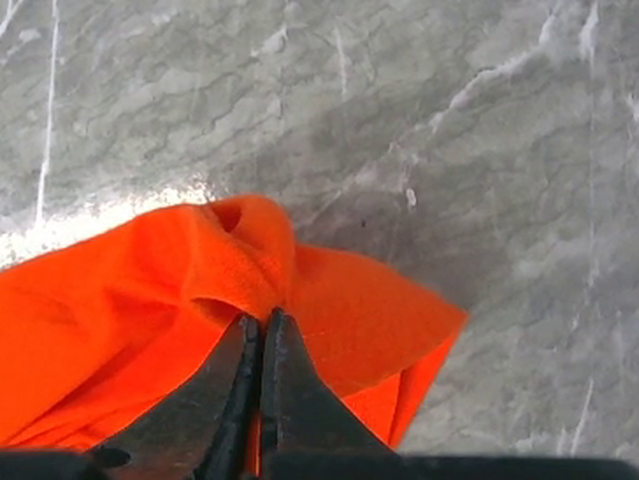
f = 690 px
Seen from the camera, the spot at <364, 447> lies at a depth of 8cm.
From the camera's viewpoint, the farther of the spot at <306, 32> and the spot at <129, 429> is the spot at <306, 32>.
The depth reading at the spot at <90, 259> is 26cm.
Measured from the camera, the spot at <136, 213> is 29cm away.
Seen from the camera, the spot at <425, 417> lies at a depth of 28cm.
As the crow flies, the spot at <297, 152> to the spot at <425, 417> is 12cm.
